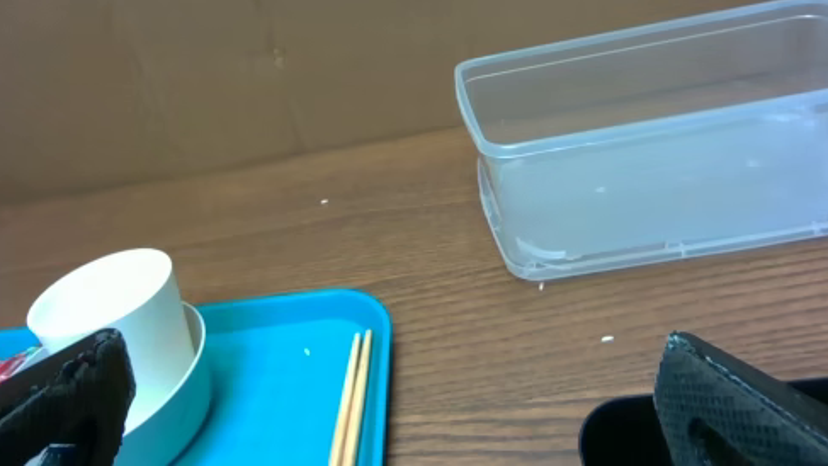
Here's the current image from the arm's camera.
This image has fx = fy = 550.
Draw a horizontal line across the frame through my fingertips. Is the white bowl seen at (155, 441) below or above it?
below
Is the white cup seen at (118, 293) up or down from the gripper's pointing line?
down
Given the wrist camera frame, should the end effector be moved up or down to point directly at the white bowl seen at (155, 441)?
down
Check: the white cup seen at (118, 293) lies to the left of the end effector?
yes
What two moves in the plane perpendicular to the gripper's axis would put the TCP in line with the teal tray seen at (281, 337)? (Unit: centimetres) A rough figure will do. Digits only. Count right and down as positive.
[-8, 19]
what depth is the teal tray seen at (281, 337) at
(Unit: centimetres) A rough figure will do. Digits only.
37
